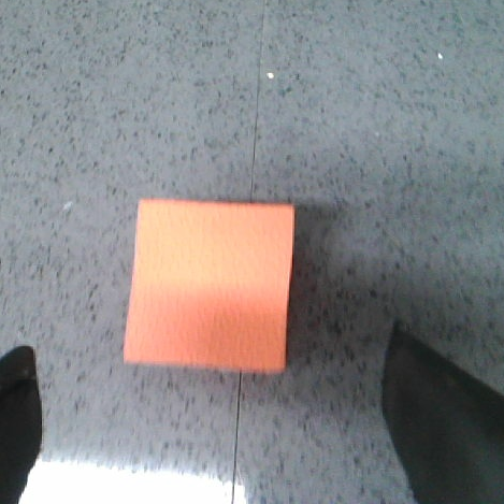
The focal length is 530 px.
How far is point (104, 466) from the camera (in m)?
0.24
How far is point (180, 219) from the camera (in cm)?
20.4
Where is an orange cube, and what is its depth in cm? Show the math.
Location: (209, 304)
Endpoints: (204, 367), (214, 202)
Size in the image = sqrt((214 - 204)^2 + (367 - 202)^2) = 165 px
Actual size: about 6.2 cm
Distance = focal length * actual size / size in the image = 530 * 6.2 / 165 = 19.9 cm
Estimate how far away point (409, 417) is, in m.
0.10
